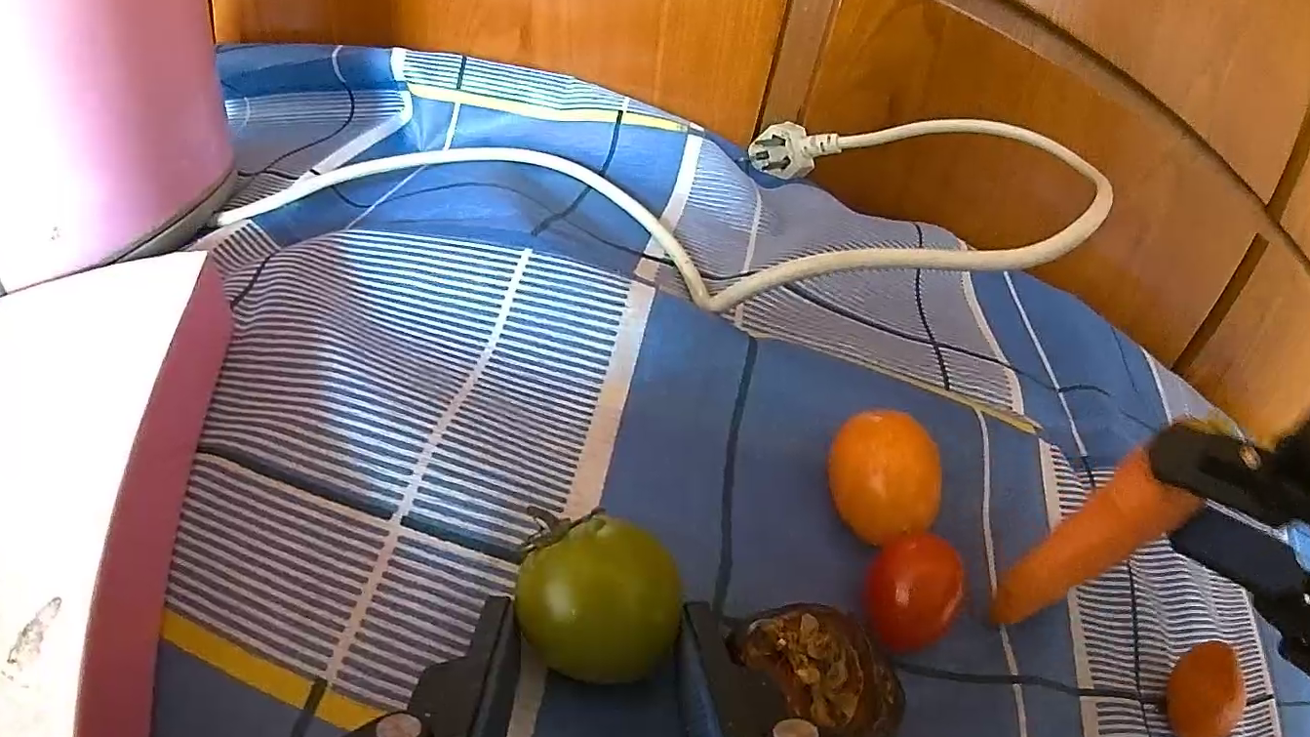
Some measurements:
Q: For someone opposite the camera, to bring the green tomato at (596, 600) closer to the orange fruit at (883, 460), should I say move it to your right or left?
A: left
Q: Which direction, left or right, in the image should the green tomato at (596, 600) be carried to place it onto the orange fruit at (883, 460)?
A: right
